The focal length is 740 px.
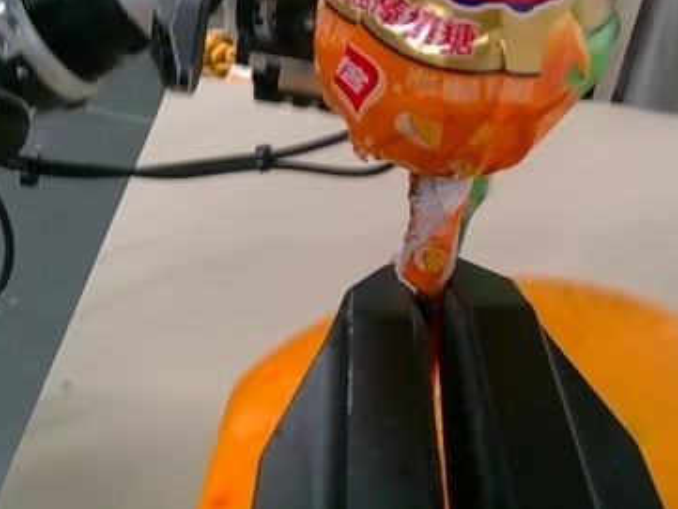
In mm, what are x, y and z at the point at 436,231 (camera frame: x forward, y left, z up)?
(87, -11, 3)

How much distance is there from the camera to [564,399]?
67 mm

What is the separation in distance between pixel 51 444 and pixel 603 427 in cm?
32.7

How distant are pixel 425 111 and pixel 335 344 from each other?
0.027m

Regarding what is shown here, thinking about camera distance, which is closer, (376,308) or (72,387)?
(376,308)

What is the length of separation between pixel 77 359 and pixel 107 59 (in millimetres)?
155

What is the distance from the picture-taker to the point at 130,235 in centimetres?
47.2

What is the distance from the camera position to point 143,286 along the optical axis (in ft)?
1.434

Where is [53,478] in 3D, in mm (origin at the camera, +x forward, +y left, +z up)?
(331, 124, -97)

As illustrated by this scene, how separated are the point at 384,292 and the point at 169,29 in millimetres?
168

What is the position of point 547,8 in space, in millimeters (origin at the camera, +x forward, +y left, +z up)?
(80, -23, 27)

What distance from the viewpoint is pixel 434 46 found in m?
0.078

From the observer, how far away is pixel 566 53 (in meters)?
0.081

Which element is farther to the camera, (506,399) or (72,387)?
(72,387)

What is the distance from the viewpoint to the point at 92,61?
337 mm

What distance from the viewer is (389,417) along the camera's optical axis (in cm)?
6.5

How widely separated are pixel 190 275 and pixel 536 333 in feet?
1.258

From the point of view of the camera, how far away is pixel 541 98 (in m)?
0.080

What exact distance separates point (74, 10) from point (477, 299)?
292mm

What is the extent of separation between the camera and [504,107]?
0.079 metres
